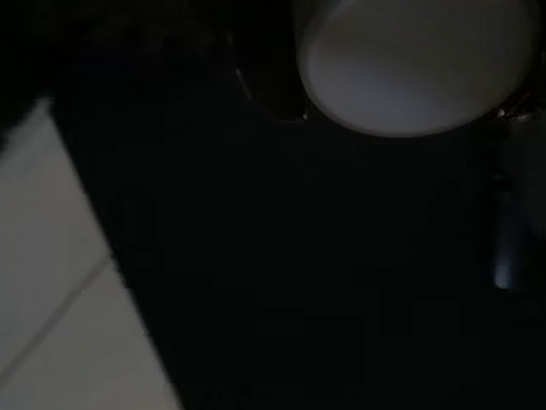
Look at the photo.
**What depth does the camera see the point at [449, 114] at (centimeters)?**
8.9 cm

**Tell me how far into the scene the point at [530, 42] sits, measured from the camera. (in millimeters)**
78 mm

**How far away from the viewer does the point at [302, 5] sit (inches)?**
3.1 in

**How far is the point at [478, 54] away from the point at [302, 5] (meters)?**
0.026 m

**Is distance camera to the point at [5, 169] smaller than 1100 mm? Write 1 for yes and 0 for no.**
1

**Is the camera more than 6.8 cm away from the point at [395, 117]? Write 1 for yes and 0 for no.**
1

